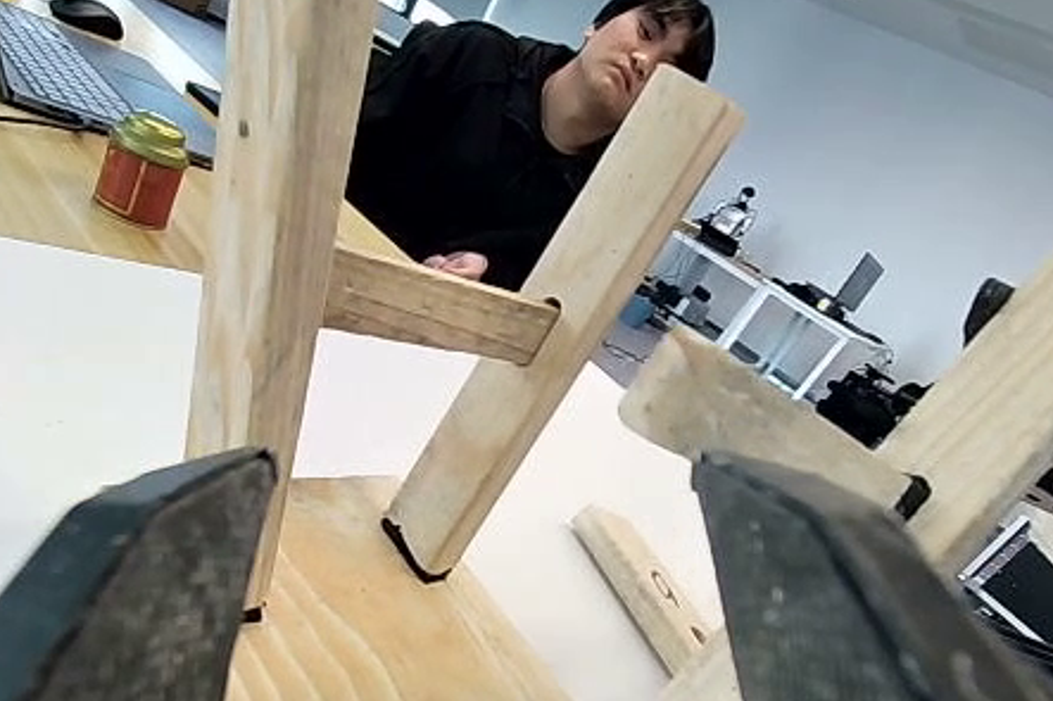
what length is the small jar at column 136, row 188
(Unit: cm) Round it.
=> About 8 centimeters
Identify whichever of the mouse at column 82, row 13 and the small jar at column 136, row 188 lies farther from the camera.
=> The mouse
What distance is there between the laptop at column 46, row 70 and the mouse at column 82, row 13, in cm? Round it.
=> About 29 centimeters
